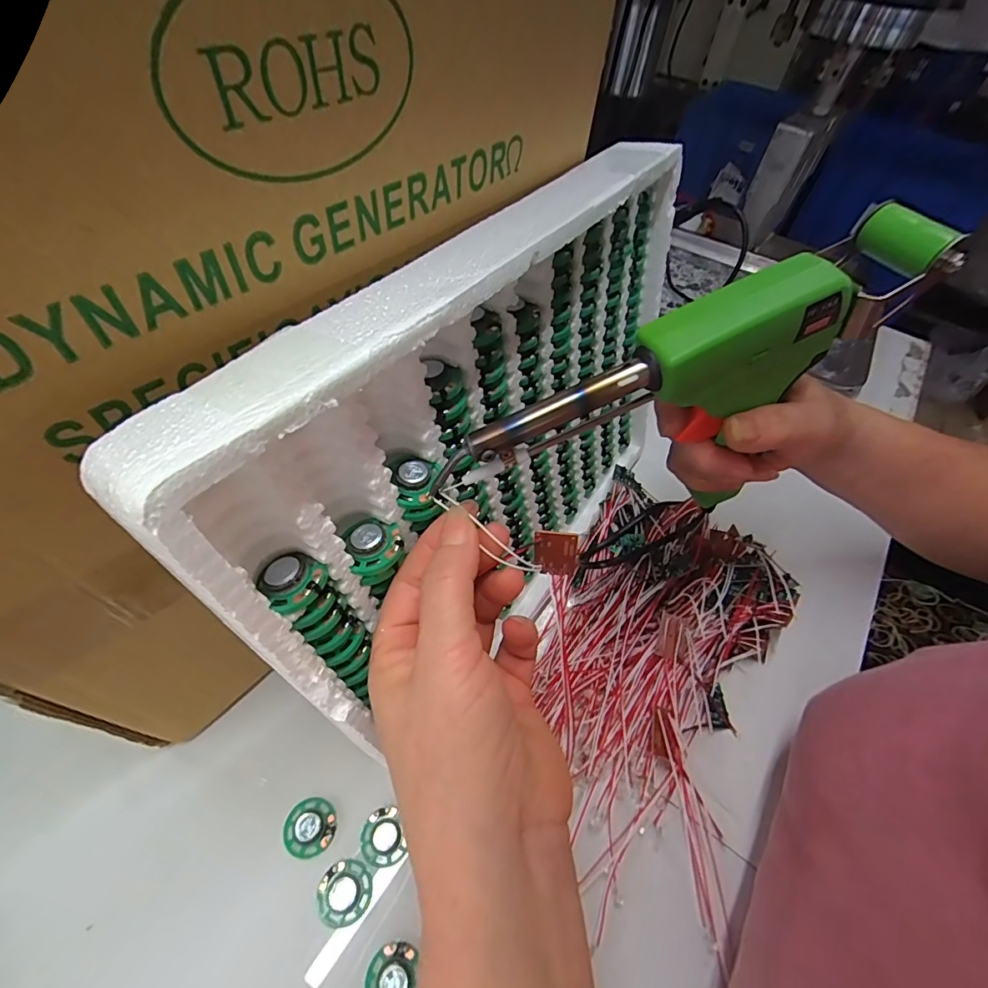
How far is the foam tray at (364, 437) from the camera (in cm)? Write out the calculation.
Opposite edges: (673, 144), (229, 631)
True span: about 38.5 cm
Span in pixels = sqrt((673 - 229)^2 + (631 - 144)^2) = 659 px
Focal length: about 470 px
Distance = focal length * true span / span in pixels = 470 * 38.5 / 659 = 27.5 cm
